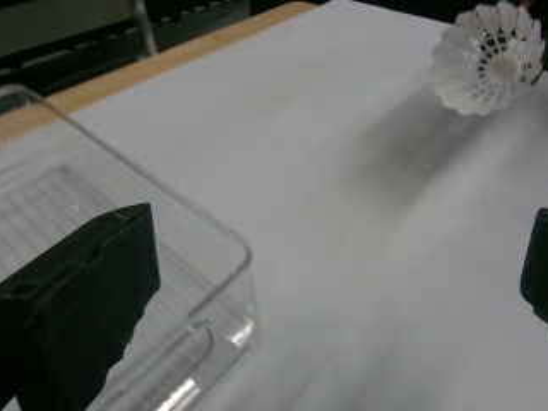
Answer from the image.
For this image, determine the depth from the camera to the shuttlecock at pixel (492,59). 23.4 centimetres.
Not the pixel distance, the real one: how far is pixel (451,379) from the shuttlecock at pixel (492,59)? 20.3 centimetres.
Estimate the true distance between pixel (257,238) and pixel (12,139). 22.7 centimetres.
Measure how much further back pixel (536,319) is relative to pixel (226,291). 5.8 centimetres.
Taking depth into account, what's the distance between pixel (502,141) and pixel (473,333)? 22.1 centimetres.
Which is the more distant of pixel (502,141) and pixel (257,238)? Pixel (502,141).
